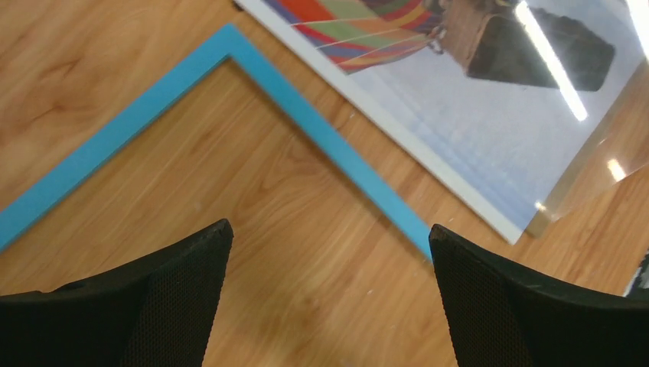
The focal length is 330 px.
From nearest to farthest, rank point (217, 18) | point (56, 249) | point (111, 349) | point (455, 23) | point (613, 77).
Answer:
point (111, 349) → point (56, 249) → point (217, 18) → point (455, 23) → point (613, 77)

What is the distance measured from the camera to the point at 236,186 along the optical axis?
0.294 metres

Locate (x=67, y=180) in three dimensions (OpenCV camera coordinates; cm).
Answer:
(-20.7, -0.5, 25.8)

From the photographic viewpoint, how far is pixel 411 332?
0.313 meters

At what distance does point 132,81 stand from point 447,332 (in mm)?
370

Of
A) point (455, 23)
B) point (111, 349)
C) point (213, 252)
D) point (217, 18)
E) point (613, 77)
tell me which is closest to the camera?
point (111, 349)

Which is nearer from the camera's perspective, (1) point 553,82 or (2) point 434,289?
(2) point 434,289

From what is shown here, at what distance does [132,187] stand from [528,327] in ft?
0.975

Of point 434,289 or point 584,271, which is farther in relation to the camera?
point 584,271

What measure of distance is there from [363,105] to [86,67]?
242 millimetres

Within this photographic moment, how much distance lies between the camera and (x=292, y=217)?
30.1 centimetres

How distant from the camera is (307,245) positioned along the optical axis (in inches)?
11.88

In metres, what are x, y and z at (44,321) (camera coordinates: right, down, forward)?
(-0.047, 0.022, 0.054)

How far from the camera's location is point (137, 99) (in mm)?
274

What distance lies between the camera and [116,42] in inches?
11.14

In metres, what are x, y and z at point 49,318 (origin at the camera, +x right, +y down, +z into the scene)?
(-0.047, 0.022, 0.055)

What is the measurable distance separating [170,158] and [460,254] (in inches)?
10.08

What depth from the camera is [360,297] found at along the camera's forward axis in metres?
0.307

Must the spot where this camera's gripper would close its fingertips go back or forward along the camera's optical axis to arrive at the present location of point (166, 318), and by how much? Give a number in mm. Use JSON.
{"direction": "back", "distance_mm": 56}

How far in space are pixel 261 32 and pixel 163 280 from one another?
0.896 feet

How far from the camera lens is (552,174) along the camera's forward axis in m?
0.346

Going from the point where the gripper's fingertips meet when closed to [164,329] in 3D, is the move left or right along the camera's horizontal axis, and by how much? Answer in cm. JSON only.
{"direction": "left", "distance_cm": 4.6}

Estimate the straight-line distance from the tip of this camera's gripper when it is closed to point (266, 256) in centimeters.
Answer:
16.2

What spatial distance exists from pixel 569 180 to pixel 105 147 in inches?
17.53

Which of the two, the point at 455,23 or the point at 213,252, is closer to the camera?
the point at 213,252

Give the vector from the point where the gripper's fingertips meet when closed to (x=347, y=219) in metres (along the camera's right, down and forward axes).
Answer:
(0.016, 0.012, 0.160)

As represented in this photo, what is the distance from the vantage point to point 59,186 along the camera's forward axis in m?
0.256
